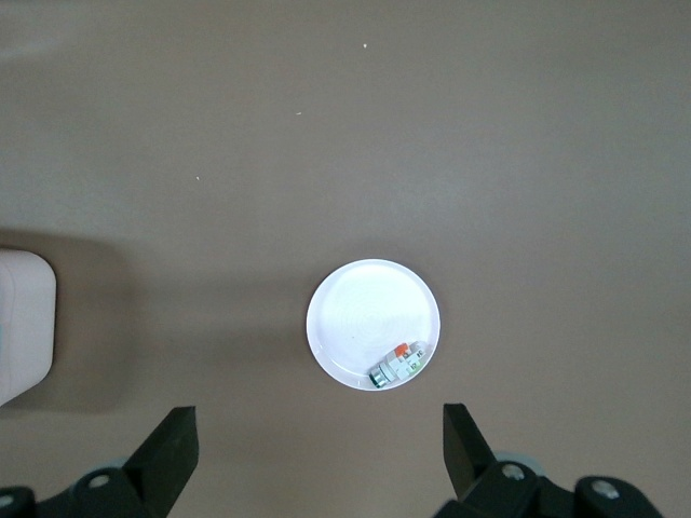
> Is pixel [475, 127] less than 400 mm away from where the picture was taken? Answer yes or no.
no
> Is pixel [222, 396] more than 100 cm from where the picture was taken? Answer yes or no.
no
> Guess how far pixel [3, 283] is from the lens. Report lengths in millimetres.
472 mm
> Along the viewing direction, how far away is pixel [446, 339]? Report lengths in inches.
23.3 in
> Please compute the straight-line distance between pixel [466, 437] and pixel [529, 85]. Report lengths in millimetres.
574 mm
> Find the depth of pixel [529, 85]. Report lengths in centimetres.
56.9 cm
